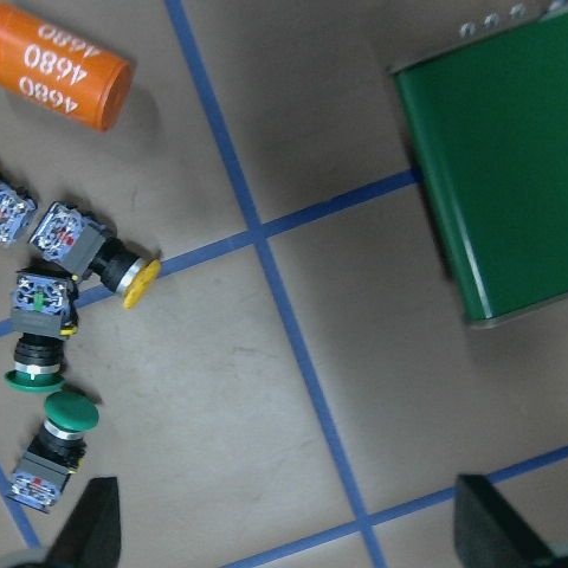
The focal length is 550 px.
<question>Fill the blank with right or left so the sentence is incorrect for the camera view: 'The gripper is not to the ___ of the green button at (71, 411).'</question>
<answer>right</answer>
<question>If pixel rows were numbered from the bottom of the photo upward, which of the orange cylinder at (24, 53) or the green button at (71, 411) would sit on a higher-numbered row?</question>
<answer>the orange cylinder</answer>
